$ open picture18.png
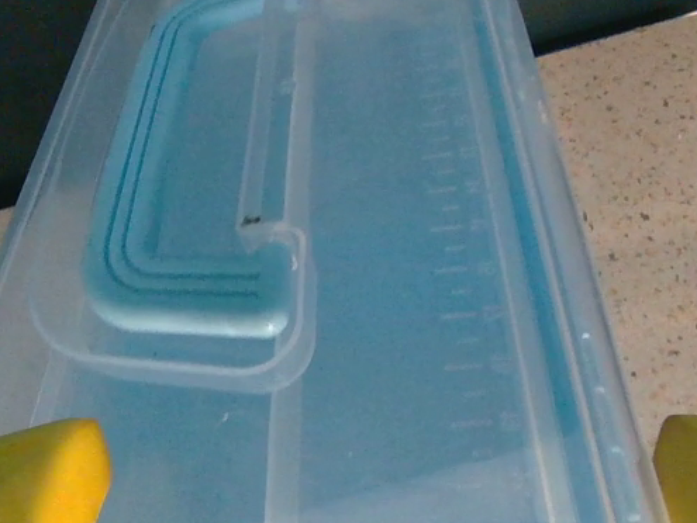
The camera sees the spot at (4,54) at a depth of twenty-seven centimetres.
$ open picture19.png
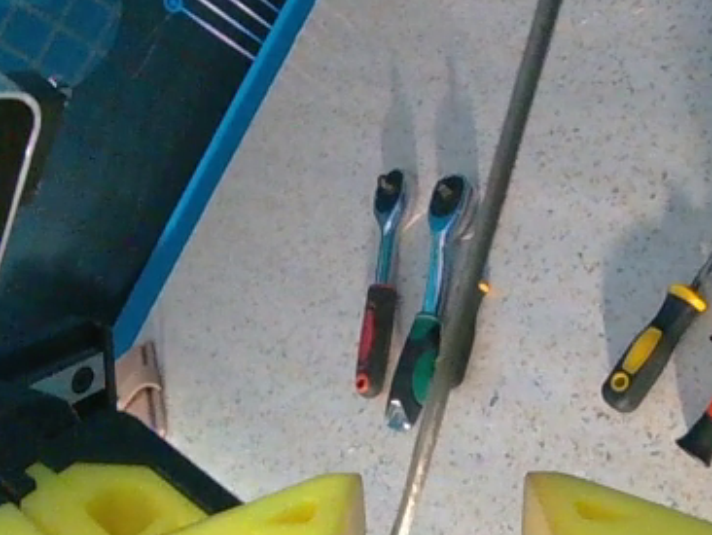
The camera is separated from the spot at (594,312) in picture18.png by twenty-three centimetres.
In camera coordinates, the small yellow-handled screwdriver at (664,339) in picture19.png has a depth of thirty-two centimetres.
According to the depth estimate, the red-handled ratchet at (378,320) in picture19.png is forty-five centimetres from the camera.
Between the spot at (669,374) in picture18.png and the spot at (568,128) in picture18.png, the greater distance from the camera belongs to the spot at (568,128) in picture18.png.
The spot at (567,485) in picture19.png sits eight centimetres from the camera.
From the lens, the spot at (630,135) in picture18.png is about twenty-seven centimetres away.
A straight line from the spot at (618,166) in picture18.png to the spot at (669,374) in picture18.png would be eleven centimetres long.
